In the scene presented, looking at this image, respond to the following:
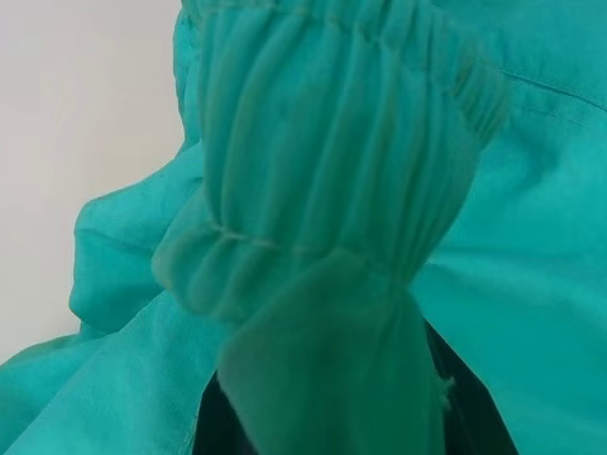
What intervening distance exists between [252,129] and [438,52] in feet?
0.091

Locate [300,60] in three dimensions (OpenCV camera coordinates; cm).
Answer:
(0.0, -2.1, 6.4)

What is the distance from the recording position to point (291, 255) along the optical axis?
6.2 cm

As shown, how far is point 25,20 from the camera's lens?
30.2cm

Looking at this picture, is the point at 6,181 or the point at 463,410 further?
the point at 6,181

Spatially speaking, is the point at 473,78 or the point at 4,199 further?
the point at 4,199

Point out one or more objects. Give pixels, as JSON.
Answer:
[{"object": "bunched elastic waistband", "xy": [321, 138]}]

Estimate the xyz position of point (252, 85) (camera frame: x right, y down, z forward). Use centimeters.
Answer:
(-0.6, -1.8, 6.3)

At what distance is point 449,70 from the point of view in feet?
0.227

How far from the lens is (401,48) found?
66mm

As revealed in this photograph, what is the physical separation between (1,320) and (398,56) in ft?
0.758

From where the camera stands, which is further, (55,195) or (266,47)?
(55,195)

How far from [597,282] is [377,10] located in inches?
3.80

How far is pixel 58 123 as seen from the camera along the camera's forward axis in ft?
0.844

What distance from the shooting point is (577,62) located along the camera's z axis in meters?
0.142

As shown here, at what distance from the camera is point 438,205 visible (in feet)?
0.226

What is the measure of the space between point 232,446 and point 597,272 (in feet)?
0.345

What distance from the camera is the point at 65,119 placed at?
257mm
